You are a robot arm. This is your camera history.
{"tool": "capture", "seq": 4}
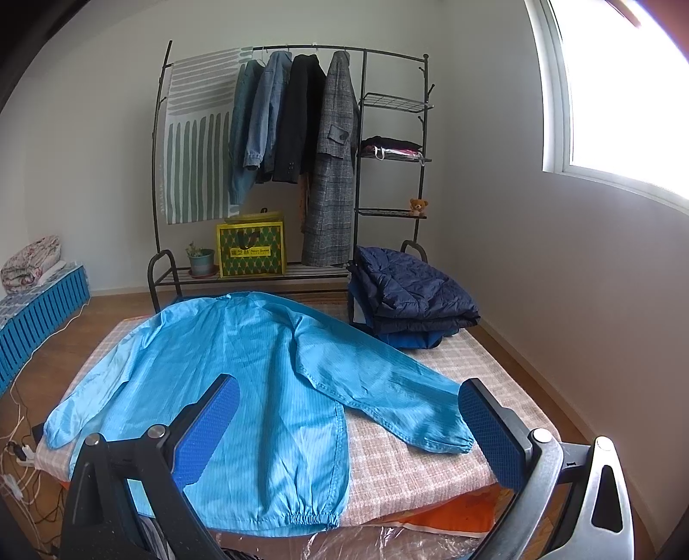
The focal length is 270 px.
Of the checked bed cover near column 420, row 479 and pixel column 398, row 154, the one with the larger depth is pixel column 398, row 154.
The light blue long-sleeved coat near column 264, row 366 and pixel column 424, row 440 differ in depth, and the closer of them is pixel column 424, row 440.
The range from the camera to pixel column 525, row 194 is 98.9 cm.
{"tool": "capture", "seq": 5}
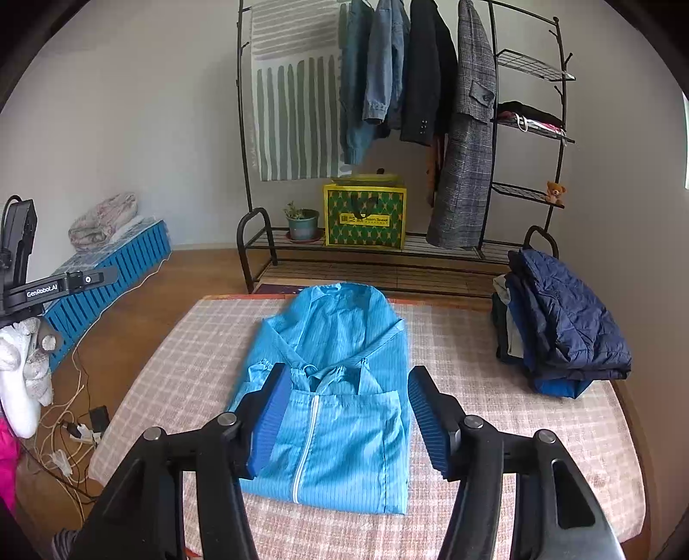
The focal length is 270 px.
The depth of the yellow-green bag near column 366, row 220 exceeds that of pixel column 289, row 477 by 73.5 cm.
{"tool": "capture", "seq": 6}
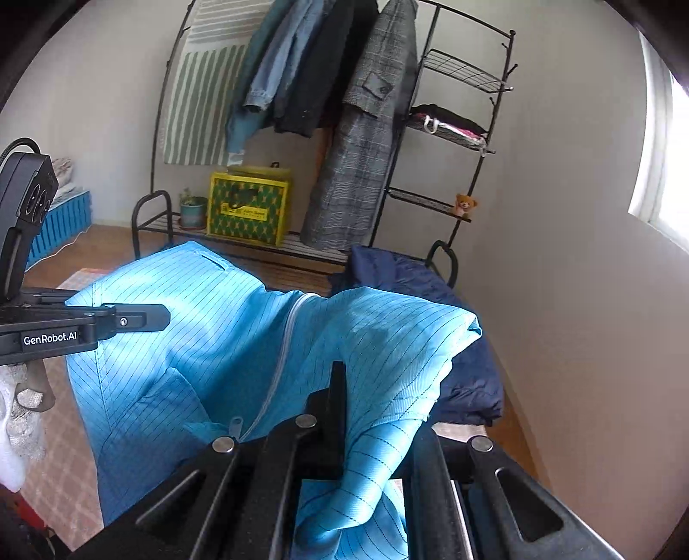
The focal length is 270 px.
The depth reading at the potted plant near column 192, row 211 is 97.3 cm.
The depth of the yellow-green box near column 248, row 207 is 92.7 cm.
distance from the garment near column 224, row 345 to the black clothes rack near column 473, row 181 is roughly 112.7 cm
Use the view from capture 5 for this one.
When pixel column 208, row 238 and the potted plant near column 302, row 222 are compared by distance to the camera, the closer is the potted plant near column 302, row 222.
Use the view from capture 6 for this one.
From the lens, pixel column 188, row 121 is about 77.3 cm away.
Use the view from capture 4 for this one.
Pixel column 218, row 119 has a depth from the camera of 94.6 cm.
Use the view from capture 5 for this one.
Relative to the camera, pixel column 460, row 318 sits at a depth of 60.8 cm.
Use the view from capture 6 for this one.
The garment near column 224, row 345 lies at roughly 16.9 cm from the camera.
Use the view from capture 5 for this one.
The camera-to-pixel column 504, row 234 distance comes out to 129.9 cm.
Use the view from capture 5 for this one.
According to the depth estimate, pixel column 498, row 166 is 113.2 cm from the camera.
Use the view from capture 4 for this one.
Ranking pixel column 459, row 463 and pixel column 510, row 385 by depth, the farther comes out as pixel column 510, row 385.
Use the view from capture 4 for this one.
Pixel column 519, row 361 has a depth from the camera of 108.4 cm.
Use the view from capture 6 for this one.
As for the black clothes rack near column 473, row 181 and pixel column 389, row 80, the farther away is the black clothes rack near column 473, row 181.
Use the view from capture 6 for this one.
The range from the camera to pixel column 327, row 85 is 59.3 cm.
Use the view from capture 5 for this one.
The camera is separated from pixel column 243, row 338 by 59.4 cm.
